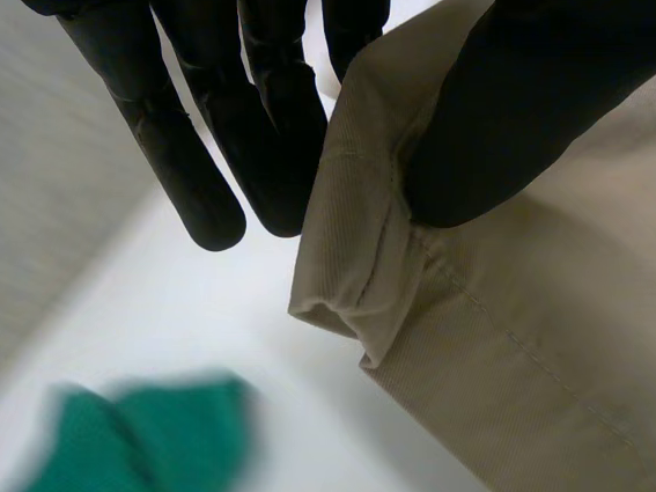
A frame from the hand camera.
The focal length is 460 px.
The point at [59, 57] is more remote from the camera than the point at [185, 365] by twenty-three centimetres.
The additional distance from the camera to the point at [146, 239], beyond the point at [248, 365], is twenty-three centimetres.
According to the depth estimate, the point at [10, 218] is fifty-eight centimetres from the camera.
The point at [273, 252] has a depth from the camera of thirty-six centimetres.
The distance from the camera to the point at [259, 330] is thirty-one centimetres.
